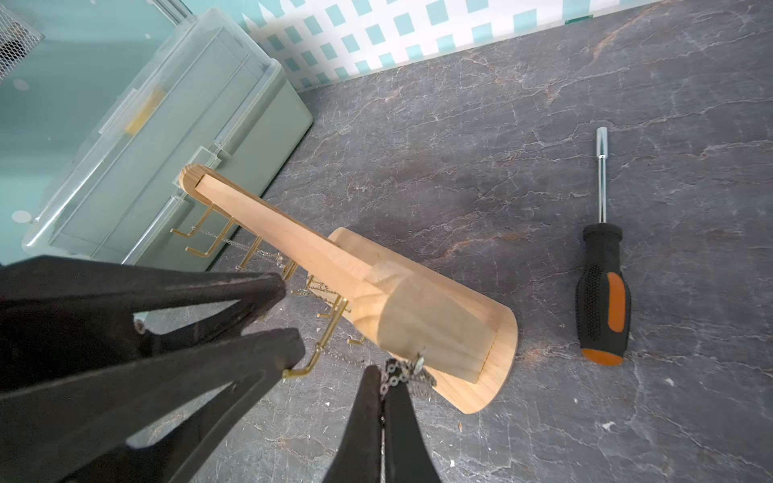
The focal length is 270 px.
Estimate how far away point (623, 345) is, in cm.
18.0
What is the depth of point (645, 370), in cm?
18.7
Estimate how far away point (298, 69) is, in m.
0.633
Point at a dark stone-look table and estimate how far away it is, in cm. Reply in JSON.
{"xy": [502, 125], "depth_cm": 32.8}
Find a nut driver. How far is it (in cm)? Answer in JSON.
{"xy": [602, 267], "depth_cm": 20.2}
